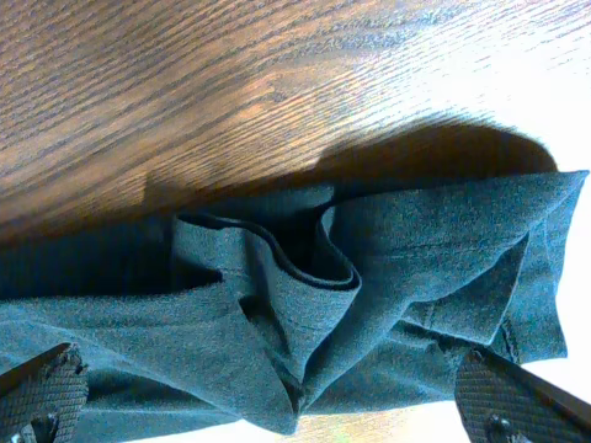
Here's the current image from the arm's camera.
Input: Tell me whether pixel <531, 199> is closer to the camera than pixel <97, 382>. (Y/N)
Output: Y
Input: Tell me whether pixel <91, 388> is closer to the camera than pixel <488, 164>. (Y/N)
Output: N
Input: Is pixel <251, 142> out past 200 millimetres from the camera? (Y/N)
Output: N
Input: Check: pixel <337, 105> nearer than 280 millimetres to camera? (Y/N)
Output: Y
Input: Taking 400 millimetres as the threshold, is pixel <184, 203> beyond it from the camera? (Y/N)
Output: N
Input: How far is pixel <91, 388> from pixel <337, 105>, in millimeters? Tell me briefly.
Output: Around 189 millimetres.
Input: What is the Euclidean distance between pixel <184, 203> and pixel <97, 382>, in millimeters? Answer in a sentence.
Output: My estimate is 116 millimetres.
